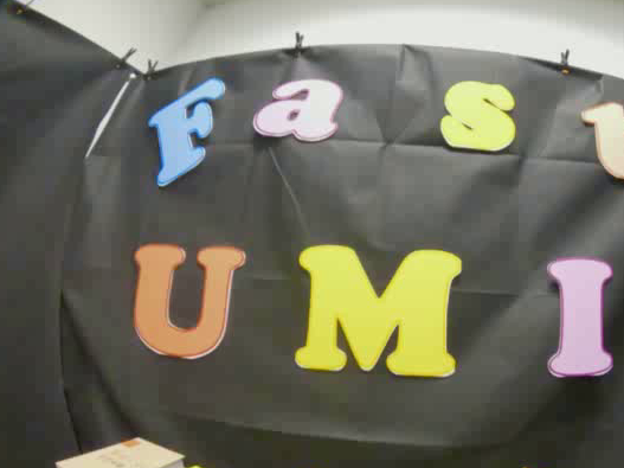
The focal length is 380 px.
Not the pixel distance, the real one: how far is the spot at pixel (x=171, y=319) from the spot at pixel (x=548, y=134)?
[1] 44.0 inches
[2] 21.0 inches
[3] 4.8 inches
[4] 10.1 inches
1
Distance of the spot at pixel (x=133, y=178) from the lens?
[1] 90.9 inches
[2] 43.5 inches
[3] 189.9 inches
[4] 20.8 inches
2
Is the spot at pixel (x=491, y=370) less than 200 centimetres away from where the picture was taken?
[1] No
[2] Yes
2
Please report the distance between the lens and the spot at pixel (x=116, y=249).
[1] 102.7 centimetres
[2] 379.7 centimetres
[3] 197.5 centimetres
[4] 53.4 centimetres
1
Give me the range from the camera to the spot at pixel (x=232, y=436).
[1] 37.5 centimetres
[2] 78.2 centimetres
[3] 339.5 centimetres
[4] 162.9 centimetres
2
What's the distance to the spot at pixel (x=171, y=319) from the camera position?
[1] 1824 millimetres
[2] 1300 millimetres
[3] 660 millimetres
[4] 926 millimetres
4
